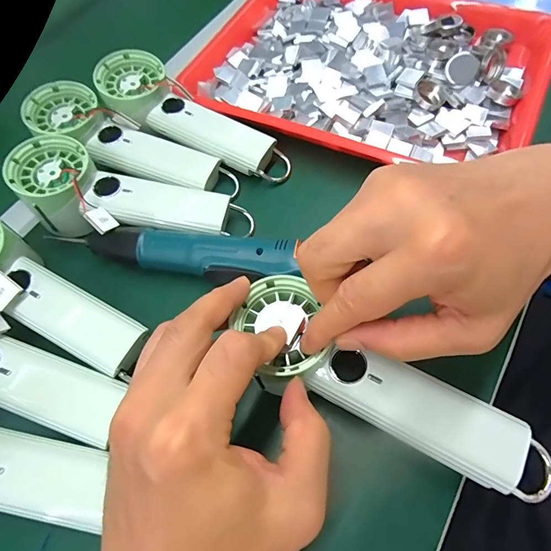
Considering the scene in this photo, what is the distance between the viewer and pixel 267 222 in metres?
0.343

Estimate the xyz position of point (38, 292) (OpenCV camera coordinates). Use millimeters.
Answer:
(-170, 12, 275)

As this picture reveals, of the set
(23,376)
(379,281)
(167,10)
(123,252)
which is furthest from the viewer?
(167,10)

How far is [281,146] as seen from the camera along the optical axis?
1.160 feet

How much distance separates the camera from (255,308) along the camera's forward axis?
0.244 m

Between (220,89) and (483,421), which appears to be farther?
(220,89)

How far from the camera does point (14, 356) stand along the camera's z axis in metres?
0.256

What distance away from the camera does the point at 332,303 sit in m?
0.188

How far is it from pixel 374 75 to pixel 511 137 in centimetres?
14.0

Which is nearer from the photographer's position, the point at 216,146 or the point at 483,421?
the point at 483,421

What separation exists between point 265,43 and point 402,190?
0.350m

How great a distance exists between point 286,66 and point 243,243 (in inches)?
8.99

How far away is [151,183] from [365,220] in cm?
21.3

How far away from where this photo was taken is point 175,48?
2.214 ft

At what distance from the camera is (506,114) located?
0.356 meters

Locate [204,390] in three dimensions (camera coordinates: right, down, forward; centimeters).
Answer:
(-2.8, 4.6, 15.2)

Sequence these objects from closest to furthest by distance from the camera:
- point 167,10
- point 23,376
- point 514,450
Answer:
point 514,450 < point 23,376 < point 167,10

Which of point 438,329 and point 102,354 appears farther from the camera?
point 102,354

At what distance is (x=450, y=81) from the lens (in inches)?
14.58

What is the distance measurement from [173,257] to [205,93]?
0.198 meters

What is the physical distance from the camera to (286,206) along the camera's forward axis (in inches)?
13.60

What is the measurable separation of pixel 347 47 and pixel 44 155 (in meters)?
0.321

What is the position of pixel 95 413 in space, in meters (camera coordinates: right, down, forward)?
(-0.114, 0.087, 0.243)
